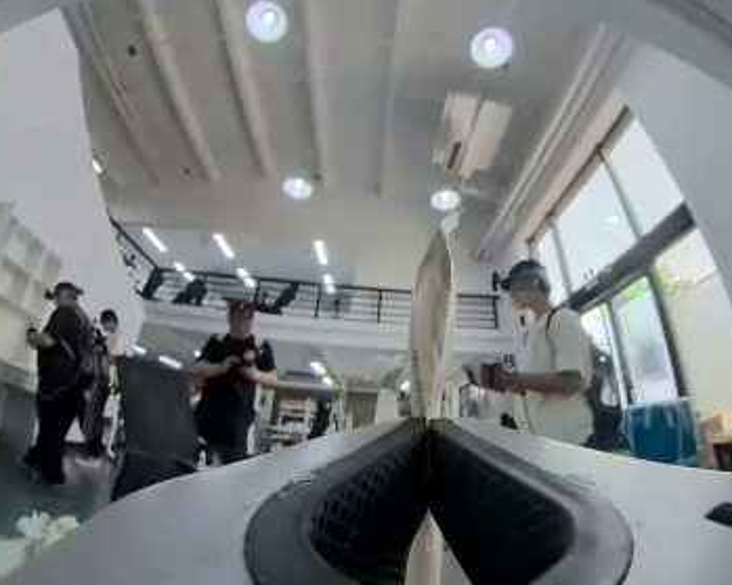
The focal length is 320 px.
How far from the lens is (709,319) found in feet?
6.232

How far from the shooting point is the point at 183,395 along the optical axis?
1.459m

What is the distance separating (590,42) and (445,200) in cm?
344.2

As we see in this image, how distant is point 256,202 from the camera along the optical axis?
22.447 feet

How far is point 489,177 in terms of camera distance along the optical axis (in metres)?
5.616

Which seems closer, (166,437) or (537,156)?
(166,437)

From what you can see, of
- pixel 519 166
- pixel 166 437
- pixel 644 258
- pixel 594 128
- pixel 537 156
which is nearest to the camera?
pixel 166 437

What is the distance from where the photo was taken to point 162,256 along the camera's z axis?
23.330ft

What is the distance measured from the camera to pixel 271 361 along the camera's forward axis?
2.253 metres

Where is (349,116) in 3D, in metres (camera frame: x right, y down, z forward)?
(-0.381, -3.180, 5.280)

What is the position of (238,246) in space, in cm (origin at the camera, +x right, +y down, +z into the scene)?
(-294.0, -101.7, 711.7)

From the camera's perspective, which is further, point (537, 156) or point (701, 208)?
point (537, 156)

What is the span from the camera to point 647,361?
2670 millimetres

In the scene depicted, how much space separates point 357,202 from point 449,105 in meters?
3.308

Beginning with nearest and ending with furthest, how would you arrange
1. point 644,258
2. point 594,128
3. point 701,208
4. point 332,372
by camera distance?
point 701,208
point 644,258
point 594,128
point 332,372

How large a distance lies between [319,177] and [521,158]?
4192mm

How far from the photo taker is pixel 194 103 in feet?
17.126

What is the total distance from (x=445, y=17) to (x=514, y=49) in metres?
1.085

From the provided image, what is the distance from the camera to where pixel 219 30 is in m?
3.928

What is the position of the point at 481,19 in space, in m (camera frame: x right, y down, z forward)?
(1.427, -3.678, 3.184)

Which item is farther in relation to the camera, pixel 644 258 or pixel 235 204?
pixel 235 204

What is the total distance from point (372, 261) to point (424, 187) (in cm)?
191.2

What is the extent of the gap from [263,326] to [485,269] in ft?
15.522
